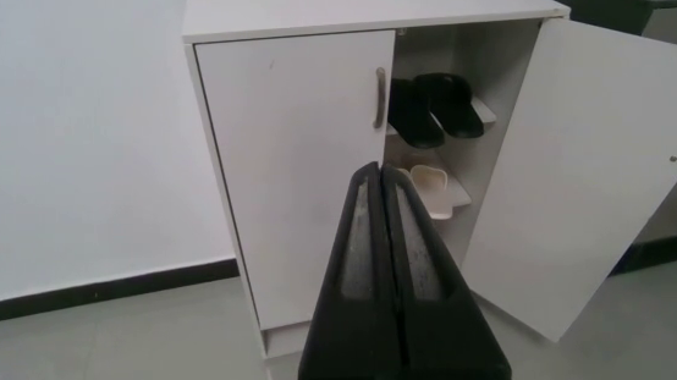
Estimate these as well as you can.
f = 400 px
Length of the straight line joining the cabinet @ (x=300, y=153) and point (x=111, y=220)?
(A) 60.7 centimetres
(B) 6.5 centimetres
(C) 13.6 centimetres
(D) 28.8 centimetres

A

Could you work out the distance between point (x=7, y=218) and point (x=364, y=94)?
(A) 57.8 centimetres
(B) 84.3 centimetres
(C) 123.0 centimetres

B

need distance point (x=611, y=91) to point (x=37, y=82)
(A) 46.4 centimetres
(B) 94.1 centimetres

B

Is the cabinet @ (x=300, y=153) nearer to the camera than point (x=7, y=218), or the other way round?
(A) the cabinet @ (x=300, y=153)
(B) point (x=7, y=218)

A

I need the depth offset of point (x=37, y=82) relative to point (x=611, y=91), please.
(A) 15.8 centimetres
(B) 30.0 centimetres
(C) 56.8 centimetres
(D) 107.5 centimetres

A

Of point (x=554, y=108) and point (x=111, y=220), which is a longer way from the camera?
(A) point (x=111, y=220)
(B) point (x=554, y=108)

A

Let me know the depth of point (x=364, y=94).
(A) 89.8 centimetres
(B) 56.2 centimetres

B

